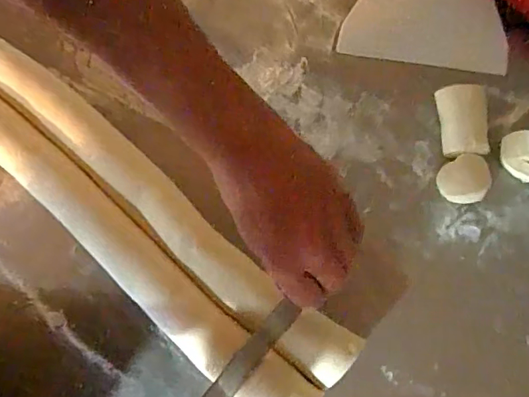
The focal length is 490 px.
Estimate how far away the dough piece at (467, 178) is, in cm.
49.4
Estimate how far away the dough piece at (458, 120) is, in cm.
50.3
